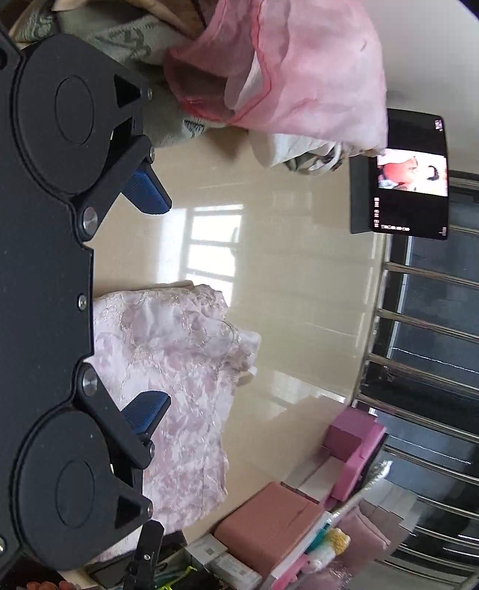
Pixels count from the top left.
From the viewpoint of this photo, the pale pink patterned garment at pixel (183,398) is 0.210 metres away.
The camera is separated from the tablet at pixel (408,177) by 0.473 metres.
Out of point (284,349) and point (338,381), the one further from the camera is point (338,381).
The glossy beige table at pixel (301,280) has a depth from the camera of 0.377 metres.
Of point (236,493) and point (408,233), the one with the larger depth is point (408,233).
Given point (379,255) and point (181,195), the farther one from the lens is point (379,255).
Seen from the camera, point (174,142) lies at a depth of 0.184 metres.
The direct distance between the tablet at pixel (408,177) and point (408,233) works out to 0.128 metres.
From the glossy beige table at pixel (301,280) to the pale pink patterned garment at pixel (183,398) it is 0.240 metres.
